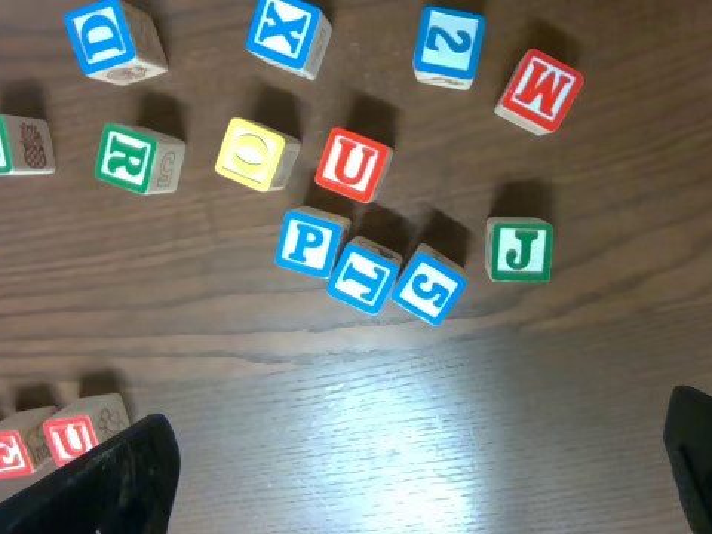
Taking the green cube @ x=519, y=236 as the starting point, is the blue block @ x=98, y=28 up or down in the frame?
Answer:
Up
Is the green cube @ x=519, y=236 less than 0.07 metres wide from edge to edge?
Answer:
Yes
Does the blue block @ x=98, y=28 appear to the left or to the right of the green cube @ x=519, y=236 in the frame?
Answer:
Left
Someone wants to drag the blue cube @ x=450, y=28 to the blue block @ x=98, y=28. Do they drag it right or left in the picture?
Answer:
Left
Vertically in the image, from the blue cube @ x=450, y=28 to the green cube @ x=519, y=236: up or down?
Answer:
Down
